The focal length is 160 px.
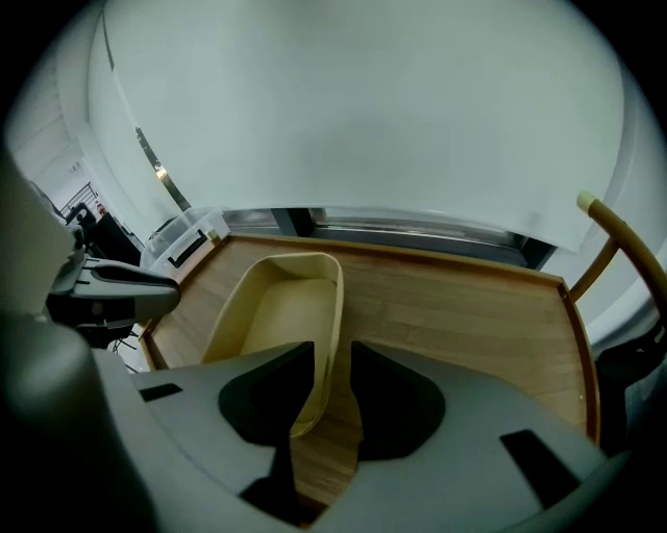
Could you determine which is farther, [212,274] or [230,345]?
[212,274]

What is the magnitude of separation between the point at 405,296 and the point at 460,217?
0.25 m

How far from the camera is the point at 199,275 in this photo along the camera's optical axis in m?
0.27

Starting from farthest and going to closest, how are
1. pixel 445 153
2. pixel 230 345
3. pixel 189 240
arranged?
pixel 189 240
pixel 445 153
pixel 230 345

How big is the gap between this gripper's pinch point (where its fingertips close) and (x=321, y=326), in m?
0.03

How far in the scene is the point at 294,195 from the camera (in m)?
0.40

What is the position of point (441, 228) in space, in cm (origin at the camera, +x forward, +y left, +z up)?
(51.3, -41.1, 14.5)

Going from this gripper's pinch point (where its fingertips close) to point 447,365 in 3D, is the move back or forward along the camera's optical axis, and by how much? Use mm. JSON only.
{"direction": "back", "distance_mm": 44}

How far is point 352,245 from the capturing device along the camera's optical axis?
225 mm

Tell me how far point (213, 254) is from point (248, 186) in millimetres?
263

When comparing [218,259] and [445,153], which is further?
[218,259]

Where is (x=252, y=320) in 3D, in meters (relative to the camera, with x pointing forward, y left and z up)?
(0.154, 0.085, -0.057)

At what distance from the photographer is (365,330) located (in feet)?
0.50

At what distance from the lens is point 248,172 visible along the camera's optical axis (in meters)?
0.39

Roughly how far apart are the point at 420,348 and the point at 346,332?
0.07 metres

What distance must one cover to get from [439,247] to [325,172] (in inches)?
17.56

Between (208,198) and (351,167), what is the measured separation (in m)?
0.65

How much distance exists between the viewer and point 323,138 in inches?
10.38

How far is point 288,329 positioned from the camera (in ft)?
0.47

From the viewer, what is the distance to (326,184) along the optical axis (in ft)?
1.11

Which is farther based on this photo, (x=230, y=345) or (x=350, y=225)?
(x=350, y=225)

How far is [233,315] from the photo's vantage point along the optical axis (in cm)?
14.2

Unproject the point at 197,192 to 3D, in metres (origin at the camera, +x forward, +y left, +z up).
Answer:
(0.555, 0.621, 0.348)

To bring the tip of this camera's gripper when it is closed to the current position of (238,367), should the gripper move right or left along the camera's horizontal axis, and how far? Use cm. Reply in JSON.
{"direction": "left", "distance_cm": 3.5}

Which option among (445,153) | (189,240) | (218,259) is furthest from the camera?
(189,240)

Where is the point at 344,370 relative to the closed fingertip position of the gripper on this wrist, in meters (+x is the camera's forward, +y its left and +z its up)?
(0.023, -0.019, -0.042)

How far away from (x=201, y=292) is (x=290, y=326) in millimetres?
217
